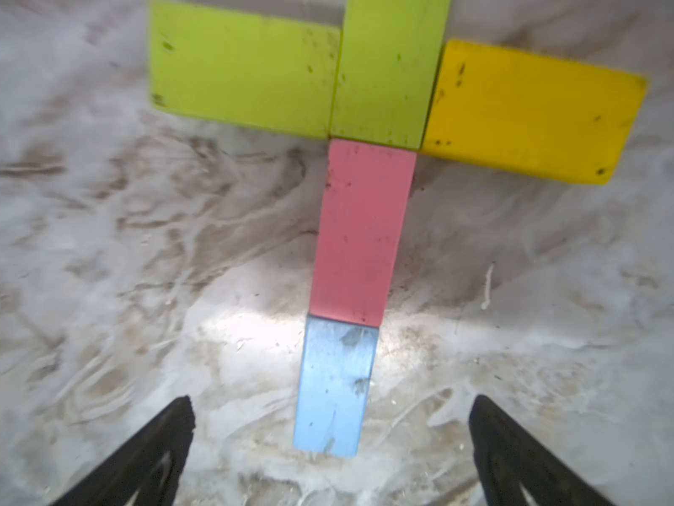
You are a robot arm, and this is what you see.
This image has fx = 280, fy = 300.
For the fingers to line up with the light blue rectangular brick seen at (339, 345), the hand should shift 0.2 centimetres to the right.
Looking through the camera, the lime green stem brick seen at (244, 69) is about 8.8 centimetres away.
The lateral offset of the yellow brick seen at (533, 114) from the gripper fingertips is 6.0 centimetres to the right.
For the jaws to reach the pink rectangular brick seen at (370, 171), they need to travel 1.2 centimetres to the right, 6.8 centimetres up and 3.2 centimetres forward.
To grasp the lime green stem brick seen at (244, 69), the jaws have to slide left.
The approach depth from the fingertips to the light blue rectangular brick seen at (339, 345) is about 2.1 centimetres.
Counting only the direction the gripper points, the yellow brick seen at (533, 114) is ahead of the jaw tips by 3.2 centimetres.
Looking through the wrist camera, the vertical separation between the gripper's forward line and the lime green stem brick seen at (244, 69) is 9.5 centimetres up.
